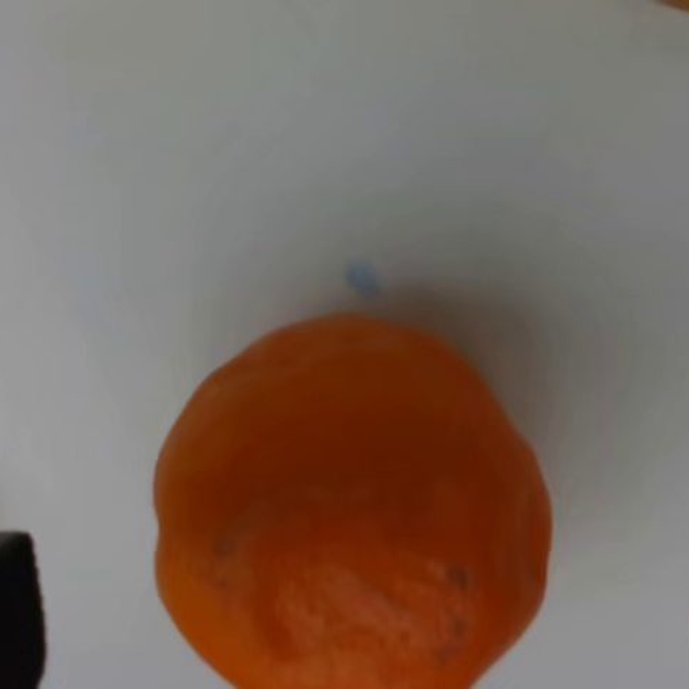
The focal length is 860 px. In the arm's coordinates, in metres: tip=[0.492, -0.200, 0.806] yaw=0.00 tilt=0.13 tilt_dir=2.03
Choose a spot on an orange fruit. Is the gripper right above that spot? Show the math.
Orange fruit: pixel (349, 487)
Spot straight below the gripper: (377, 499)
Gap right in the picture ~ -0.004 m
Gap up in the picture ~ 0.001 m
Picture right, in the arm's axes = (cos(yaw), sin(yaw)) = (cos(0.00), sin(0.00)) = (1.000, 0.000)
Picture up, in the arm's axes = (-sin(yaw), cos(yaw)) = (0.000, 1.000)
Move = gap right * picture right + gap up * picture up = -0.004 * (1.000, 0.000) + 0.001 * (0.000, 1.000) = (-0.004, 0.001) m
New position = tip + move = (0.492, -0.200) + (-0.004, 0.001) = (0.488, -0.199) m
Length of the move = sqrt((-0.004)**2 + 0.001**2) = 0.004 m
Lined up (within 0.02 m)? 0.004 < 0.02, so yes
